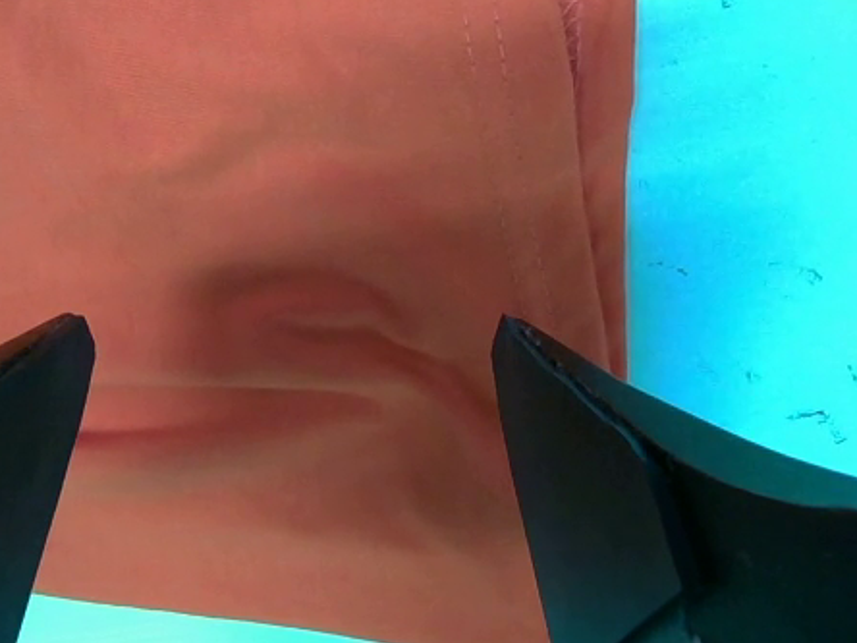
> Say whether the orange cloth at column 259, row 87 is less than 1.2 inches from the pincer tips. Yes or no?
No.
